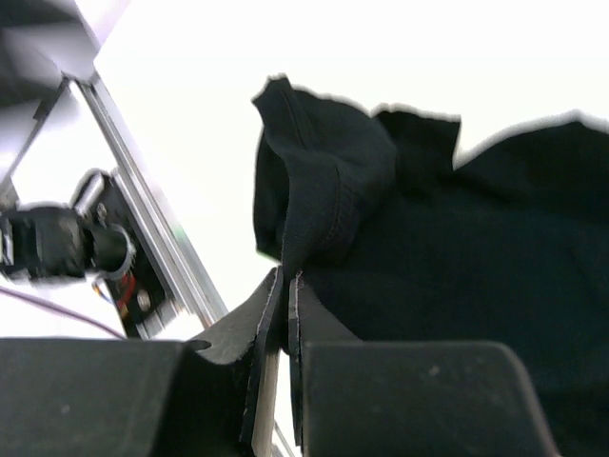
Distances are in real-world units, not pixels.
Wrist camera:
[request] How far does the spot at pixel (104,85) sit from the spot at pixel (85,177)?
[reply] The distance is about 15.0 cm.
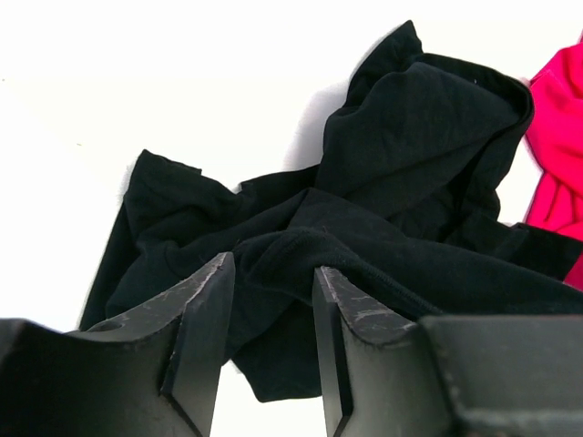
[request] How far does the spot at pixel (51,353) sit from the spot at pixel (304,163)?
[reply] The distance is about 25.2 cm.
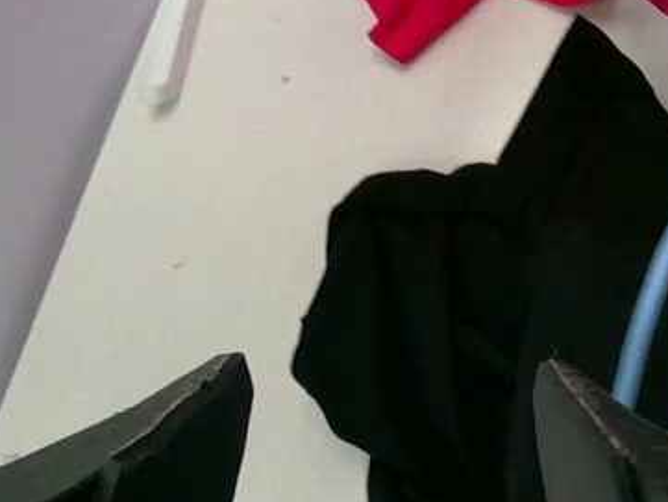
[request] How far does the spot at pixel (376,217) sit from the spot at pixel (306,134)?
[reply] The distance is about 15.5 cm.
